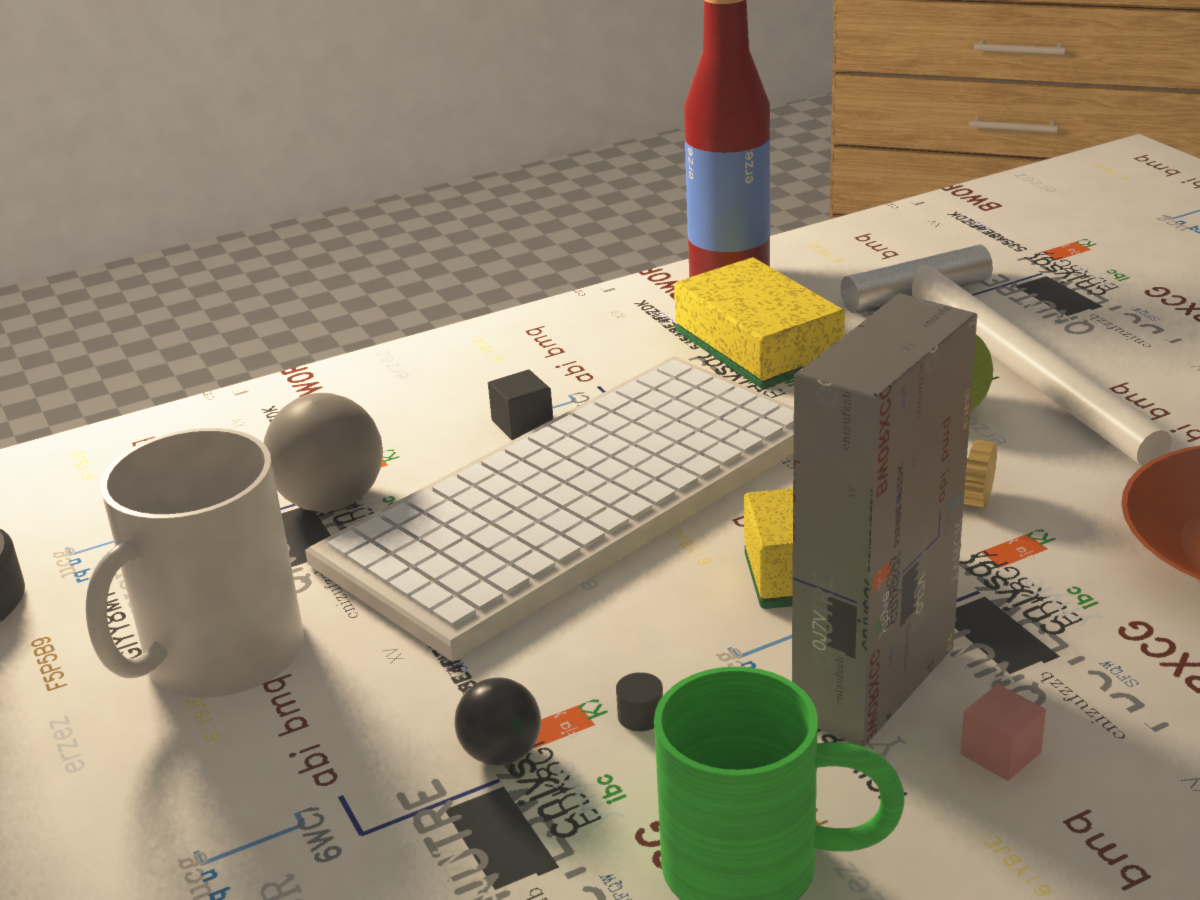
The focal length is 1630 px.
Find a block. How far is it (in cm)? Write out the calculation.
Pixel: (520, 403)
Edge pixels: (491, 413), (551, 395)
Size in the image = √((551 − 491)² + (413 − 395)²) = 63 px
Physical size ≈ 4.1 cm
Distance = focal length × physical size / size in the image = 1630 × 4.1 / 63 = 106.1 cm
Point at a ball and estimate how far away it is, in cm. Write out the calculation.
Pixel: (497, 721)
Edge pixels: (467, 752), (528, 690)
Size in the image = √((528 − 467)² + (752 − 690)²) = 87 px
Physical size ≈ 4.0 cm
Distance = focal length × physical size / size in the image = 1630 × 4.0 / 87 = 74.9 cm
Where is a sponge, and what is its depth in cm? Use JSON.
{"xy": [756, 320], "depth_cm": 107.6}
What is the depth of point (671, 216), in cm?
329.0
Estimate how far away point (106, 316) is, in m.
3.04
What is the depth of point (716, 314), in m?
1.09
